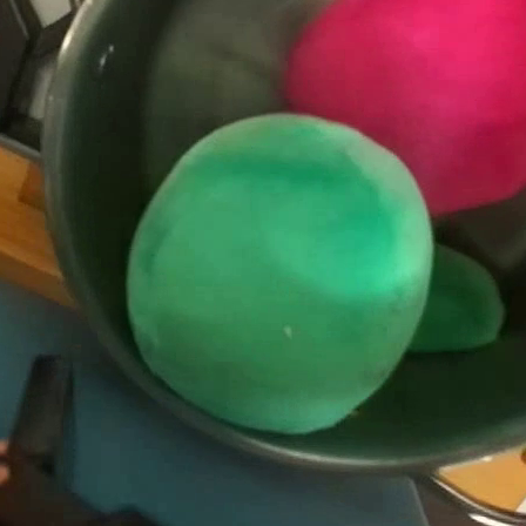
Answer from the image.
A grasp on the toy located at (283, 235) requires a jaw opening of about 57 millimeters.
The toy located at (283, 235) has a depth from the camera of 158 millimeters.
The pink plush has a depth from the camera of 171 millimeters.
